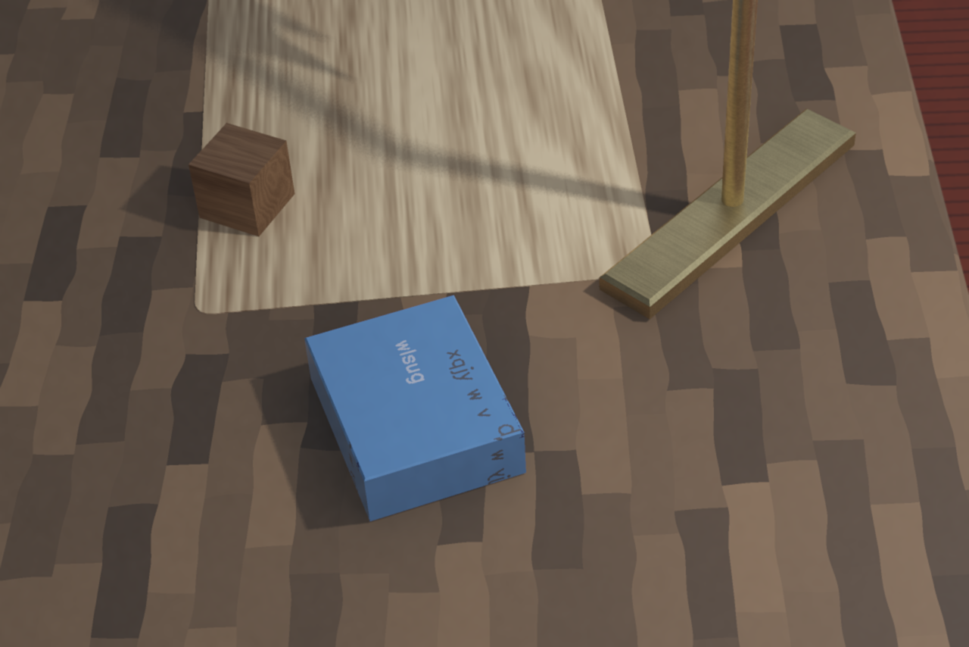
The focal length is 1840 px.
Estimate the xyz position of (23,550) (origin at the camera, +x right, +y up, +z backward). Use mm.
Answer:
(-191, -94, -765)

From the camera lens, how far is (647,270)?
847 millimetres

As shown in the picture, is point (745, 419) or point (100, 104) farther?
point (100, 104)

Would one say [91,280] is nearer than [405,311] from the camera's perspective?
No

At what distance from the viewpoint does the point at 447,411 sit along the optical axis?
771 mm

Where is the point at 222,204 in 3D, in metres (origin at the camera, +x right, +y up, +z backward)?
(-0.126, 0.057, -0.889)

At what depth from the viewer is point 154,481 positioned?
788mm

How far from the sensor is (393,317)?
81.2 centimetres

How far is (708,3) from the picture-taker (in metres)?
1.011

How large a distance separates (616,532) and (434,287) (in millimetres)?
167

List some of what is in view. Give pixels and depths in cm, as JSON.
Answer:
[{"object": "cube", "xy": [242, 179], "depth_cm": 87.1}]

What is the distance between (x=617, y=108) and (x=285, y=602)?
0.340 m

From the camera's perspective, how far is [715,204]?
0.877m

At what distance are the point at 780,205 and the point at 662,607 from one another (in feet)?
0.795

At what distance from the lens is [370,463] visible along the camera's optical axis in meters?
0.753

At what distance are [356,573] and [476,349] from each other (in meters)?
0.113

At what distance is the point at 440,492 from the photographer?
2.522 ft
